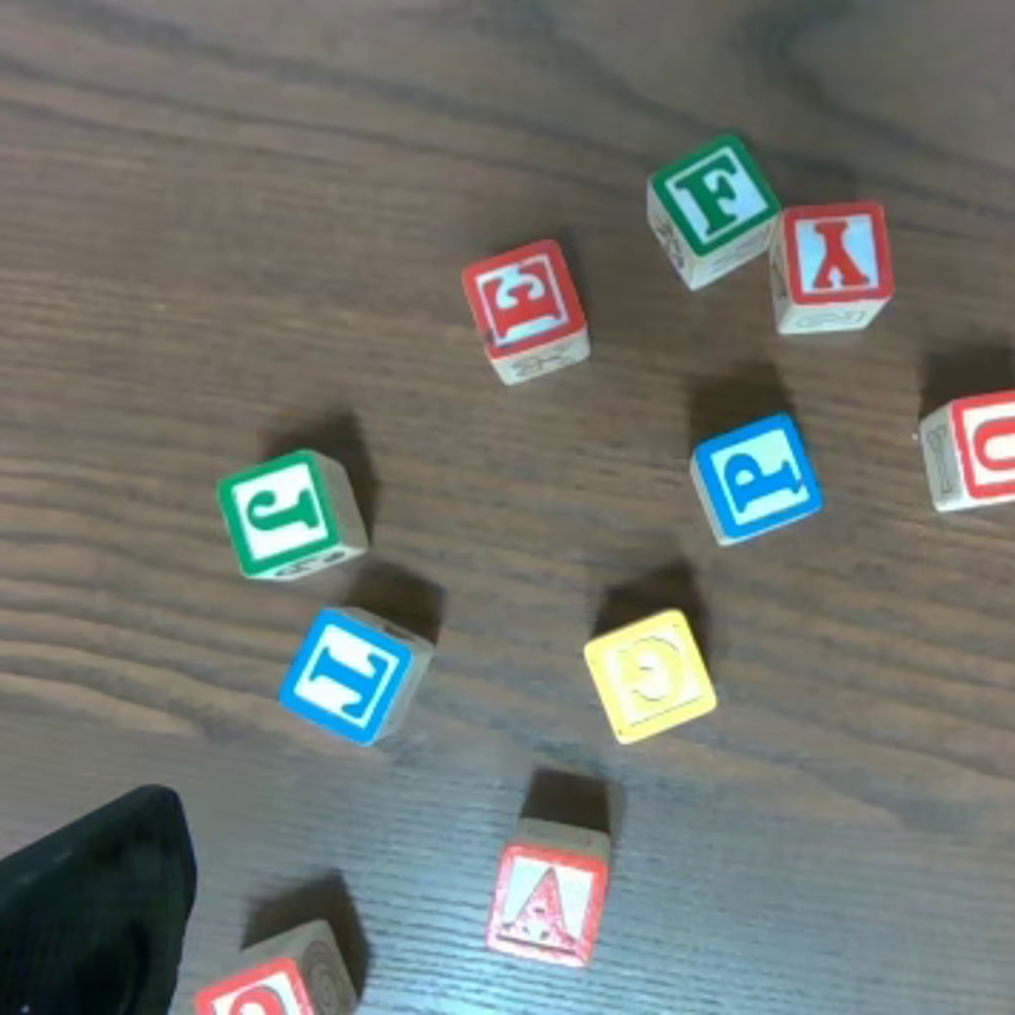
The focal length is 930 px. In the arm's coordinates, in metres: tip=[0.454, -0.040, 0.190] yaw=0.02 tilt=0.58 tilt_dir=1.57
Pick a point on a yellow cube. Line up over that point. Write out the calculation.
Yellow cube: pixel (642, 657)
Going straight down, the gripper lands at: (615, 705)
Offset right in the image ≈ 0.007 m
Offset up in the image ≈ 0.014 m
Image right, in the arm's axes = (cos(yaw), sin(yaw)) = (cos(0.02), sin(0.02)) = (1.000, 0.020)
Image up, in the arm's axes = (-sin(yaw), cos(yaw)) = (-0.020, 1.000)
Move = offset right × image right + offset up × image up = 0.007 × (1.000, 0.020) + 0.014 × (-0.020, 1.000) = (0.007, 0.014) m
New position = tip + move = (0.454, -0.040) + (0.007, 0.014) = (0.461, -0.026) m
Length of the move = √(0.007² + 0.014²) = 0.016 m
Lined up to begin with (within 0.02 m)? 0.016 < 0.02, so yes
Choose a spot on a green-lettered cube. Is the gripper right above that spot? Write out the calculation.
Green-lettered cube: pixel (289, 497)
Going straight down, the gripper lands at: (615, 705)
Offset right in the image ≈ -0.095 m
Offset up in the image ≈ 0.058 m
Image right, in the arm's axes = (cos(yaw), sin(yaw)) = (cos(0.02), sin(0.02)) = (1.000, 0.020)
Image up, in the arm's axes = (-sin(yaw), cos(yaw)) = (-0.020, 1.000)
Move = offset right × image right + offset up × image up = -0.095 × (1.000, 0.020) + 0.058 × (-0.020, 1.000) = (-0.096, 0.056) m
New position = tip + move = (0.454, -0.040) + (-0.096, 0.056) = (0.358, 0.016) m
Length of the move = √((-0.096)² + 0.056²) = 0.111 m
Lined up (within 0.02 m)? 0.111 ≥ 0.02, so no
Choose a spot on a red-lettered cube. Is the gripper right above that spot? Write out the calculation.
Red-lettered cube: pixel (517, 286)
Going straight down, the gripper lands at: (615, 705)
Offset right in the image ≈ -0.031 m
Offset up in the image ≈ 0.121 m
Image right, in the arm's axes = (cos(yaw), sin(yaw)) = (cos(0.02), sin(0.02)) = (1.000, 0.020)
Image up, in the arm's axes = (-sin(yaw), cos(yaw)) = (-0.020, 1.000)
Move = offset right × image right + offset up × image up = -0.031 × (1.000, 0.020) + 0.121 × (-0.020, 1.000) = (-0.033, 0.120) m
New position = tip + move = (0.454, -0.040) + (-0.033, 0.120) = (0.421, 0.080) m
Length of the move = √((-0.033)² + 0.120²) = 0.124 m
Lined up (within 0.02 m)? 0.124 ≥ 0.02, so no
